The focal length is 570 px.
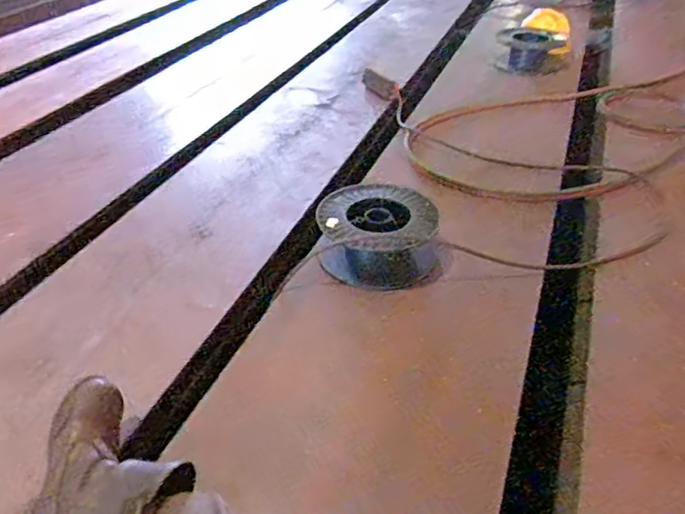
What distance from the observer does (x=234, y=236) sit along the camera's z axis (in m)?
1.523

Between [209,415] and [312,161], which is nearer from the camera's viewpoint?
[209,415]

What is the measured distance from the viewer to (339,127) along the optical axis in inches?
78.66

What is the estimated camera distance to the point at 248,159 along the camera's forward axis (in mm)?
1747

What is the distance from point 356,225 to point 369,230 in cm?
3.2

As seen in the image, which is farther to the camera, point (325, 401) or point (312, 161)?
point (312, 161)

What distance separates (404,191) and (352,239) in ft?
0.538

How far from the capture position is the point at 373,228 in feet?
4.069

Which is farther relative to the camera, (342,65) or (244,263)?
(342,65)

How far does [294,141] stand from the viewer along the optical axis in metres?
1.804

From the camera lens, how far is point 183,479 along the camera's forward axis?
71.9cm

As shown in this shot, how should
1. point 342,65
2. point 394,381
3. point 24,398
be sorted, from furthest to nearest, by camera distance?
point 342,65 > point 24,398 > point 394,381

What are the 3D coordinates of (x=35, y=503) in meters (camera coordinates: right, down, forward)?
(-0.409, 0.328, 0.742)

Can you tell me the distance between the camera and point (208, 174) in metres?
1.711

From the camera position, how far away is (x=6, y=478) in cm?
87.2

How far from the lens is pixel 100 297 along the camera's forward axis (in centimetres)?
127.1

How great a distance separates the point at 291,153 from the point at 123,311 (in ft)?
2.365

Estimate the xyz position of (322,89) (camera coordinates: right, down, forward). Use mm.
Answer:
(-81, -675, 2315)

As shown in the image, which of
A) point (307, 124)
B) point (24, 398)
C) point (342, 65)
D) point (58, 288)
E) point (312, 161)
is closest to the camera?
point (24, 398)

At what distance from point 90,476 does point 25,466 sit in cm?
21.5

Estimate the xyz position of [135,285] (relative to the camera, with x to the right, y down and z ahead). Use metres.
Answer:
(-0.476, 0.064, 1.295)

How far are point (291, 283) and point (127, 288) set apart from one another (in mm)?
396

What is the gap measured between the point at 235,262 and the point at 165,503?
2.781 ft
